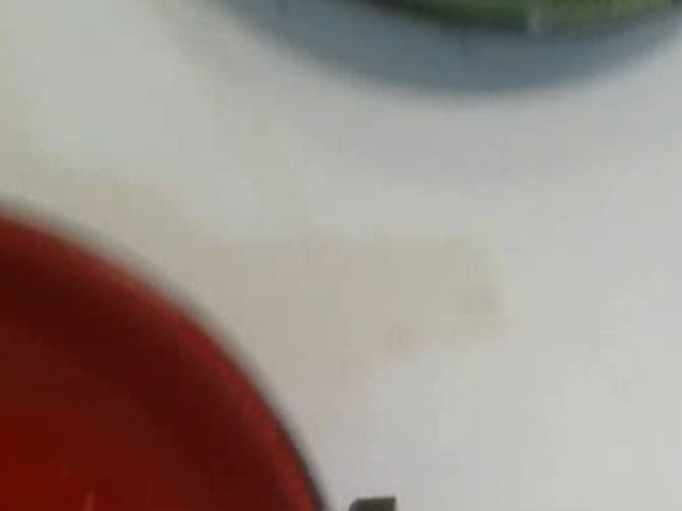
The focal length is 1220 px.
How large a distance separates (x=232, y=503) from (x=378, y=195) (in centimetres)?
10.4

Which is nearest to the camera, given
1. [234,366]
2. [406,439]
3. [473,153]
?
[234,366]

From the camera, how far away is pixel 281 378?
33.2 centimetres

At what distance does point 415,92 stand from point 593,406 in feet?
0.355

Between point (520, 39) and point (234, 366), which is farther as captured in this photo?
point (520, 39)

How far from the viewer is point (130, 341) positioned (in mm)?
303

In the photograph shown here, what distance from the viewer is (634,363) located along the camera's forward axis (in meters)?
0.345

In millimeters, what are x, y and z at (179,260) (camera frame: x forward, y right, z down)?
(341, -44, 2)

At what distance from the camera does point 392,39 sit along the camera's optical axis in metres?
0.376

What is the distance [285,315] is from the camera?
339 millimetres

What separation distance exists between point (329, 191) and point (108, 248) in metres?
0.063

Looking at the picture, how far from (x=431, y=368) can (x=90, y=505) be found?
0.317 ft

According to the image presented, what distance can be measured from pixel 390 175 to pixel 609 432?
97mm

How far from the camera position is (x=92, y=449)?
30.9 cm

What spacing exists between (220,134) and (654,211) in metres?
0.131

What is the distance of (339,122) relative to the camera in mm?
363

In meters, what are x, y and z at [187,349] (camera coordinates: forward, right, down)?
(0.297, -0.036, 0.023)

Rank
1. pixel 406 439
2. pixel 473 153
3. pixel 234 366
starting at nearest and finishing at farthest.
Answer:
pixel 234 366 < pixel 406 439 < pixel 473 153

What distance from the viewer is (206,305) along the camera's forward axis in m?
0.337

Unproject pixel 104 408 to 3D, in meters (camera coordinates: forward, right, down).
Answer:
(0.309, -0.058, 0.038)

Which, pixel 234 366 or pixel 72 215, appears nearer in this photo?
pixel 234 366

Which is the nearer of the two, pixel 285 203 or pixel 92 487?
pixel 92 487

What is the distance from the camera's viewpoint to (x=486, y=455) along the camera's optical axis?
1.083 ft
